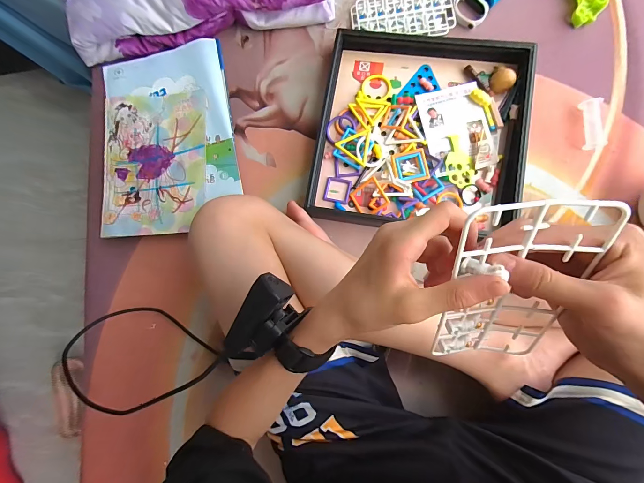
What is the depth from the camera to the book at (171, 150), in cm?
51.1
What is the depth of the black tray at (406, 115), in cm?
47.3
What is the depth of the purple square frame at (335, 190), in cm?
48.5
